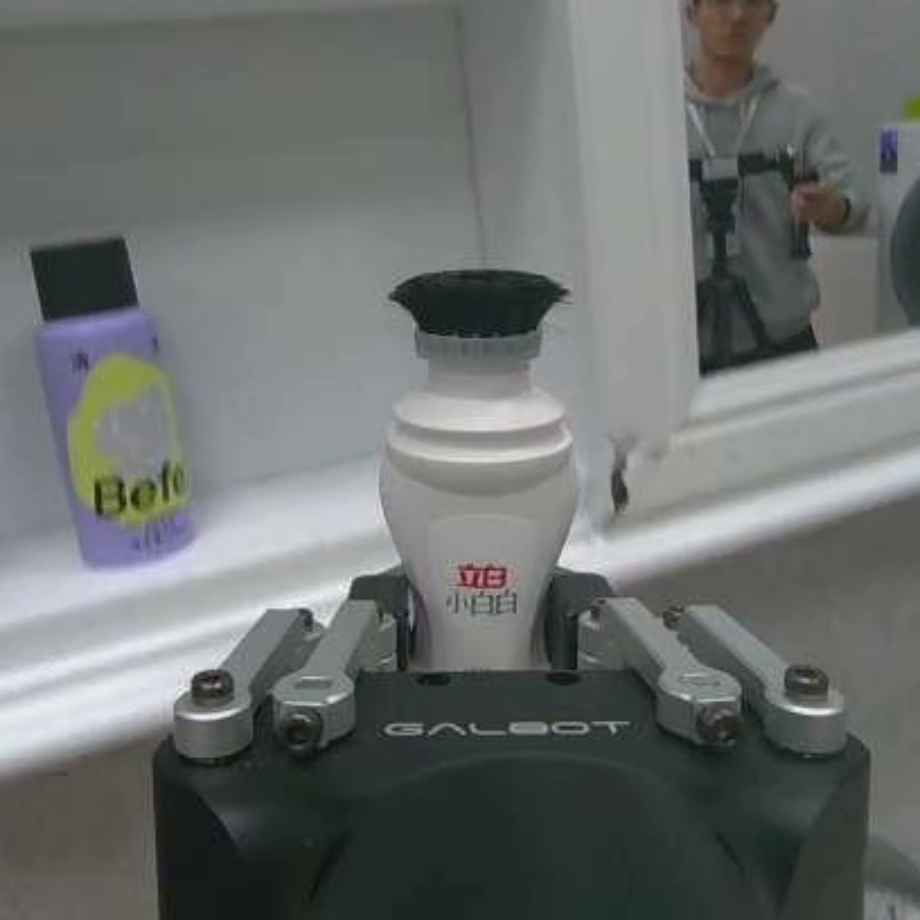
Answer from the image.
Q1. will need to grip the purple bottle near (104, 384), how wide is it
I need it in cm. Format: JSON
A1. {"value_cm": 4.3}

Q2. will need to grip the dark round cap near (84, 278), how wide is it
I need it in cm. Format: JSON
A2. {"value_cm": 3.2}

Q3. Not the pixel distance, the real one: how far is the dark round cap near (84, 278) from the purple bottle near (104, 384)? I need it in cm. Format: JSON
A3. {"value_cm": 3.9}

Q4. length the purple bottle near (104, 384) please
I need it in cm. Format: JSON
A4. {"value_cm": 12.0}

